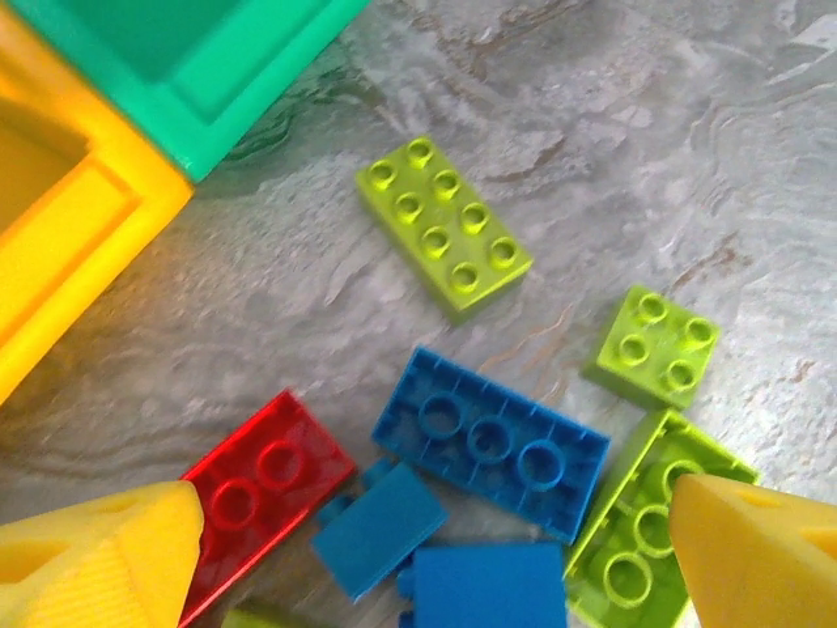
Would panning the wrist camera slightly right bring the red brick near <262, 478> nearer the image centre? No
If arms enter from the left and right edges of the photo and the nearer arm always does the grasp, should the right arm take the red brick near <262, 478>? No
